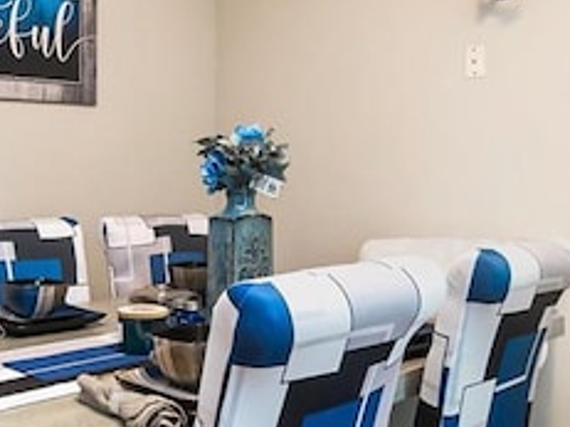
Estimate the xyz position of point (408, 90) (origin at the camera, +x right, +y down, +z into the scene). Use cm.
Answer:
(45, -46, 287)

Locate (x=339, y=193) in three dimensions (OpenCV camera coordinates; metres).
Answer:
(0.21, -0.08, 3.10)

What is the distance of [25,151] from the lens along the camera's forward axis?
2.77 m

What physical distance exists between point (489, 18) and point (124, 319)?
1729 millimetres

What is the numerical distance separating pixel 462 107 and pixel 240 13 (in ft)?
3.99

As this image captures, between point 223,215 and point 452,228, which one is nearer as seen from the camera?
point 223,215

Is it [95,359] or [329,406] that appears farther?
[95,359]

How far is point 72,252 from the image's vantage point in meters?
2.20

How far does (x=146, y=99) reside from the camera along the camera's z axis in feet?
10.6

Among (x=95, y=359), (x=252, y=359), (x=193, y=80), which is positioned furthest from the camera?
(x=193, y=80)

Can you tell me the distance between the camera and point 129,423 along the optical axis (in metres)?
1.14

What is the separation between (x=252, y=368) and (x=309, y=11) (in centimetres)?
247

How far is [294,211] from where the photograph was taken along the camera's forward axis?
3244mm

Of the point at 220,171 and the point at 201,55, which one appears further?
the point at 201,55

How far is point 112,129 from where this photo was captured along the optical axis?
3.10 m

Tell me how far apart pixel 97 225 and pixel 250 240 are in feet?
5.37

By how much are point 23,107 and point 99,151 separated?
15.7 inches

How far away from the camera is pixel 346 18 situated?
304 cm

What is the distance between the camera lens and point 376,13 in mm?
2946

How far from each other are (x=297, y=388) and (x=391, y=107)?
6.81 feet

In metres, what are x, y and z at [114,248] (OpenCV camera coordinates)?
(-0.53, 0.11, 2.31)

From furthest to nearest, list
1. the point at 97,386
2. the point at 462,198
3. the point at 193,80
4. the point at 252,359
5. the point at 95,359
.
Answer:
the point at 193,80
the point at 462,198
the point at 95,359
the point at 97,386
the point at 252,359

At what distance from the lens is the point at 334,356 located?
1.00 meters
